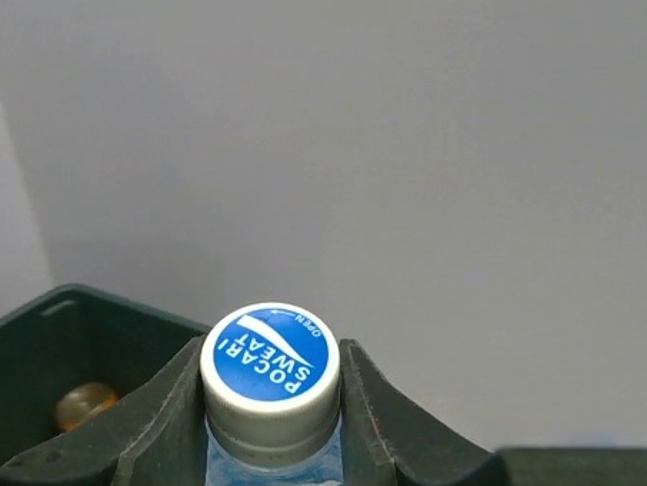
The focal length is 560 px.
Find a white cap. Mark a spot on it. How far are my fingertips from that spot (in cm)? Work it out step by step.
Where the fingertips would meet: pixel (277, 351), depth ≈ 14.9 cm
White cap: pixel (272, 355), depth ≈ 12.1 cm
Forward = object depth - fingertip depth = 12.1 - 14.9 = -2.8 cm
Right of the fingertips ≈ 0.0 cm
Down from the fingertips ≈ -0.3 cm
Distance = √(forward² + right² + down²) = √((-2.8)² + 0.0² + (-0.3)²) = 2.8 cm
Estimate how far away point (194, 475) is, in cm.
10.9
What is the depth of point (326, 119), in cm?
57.6
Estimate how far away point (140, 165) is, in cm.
63.5
